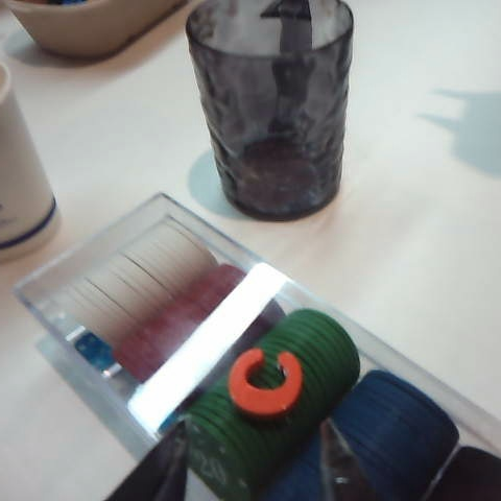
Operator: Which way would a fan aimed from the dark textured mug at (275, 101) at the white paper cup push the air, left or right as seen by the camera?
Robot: left
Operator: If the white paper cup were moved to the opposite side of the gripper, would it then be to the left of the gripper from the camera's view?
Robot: no
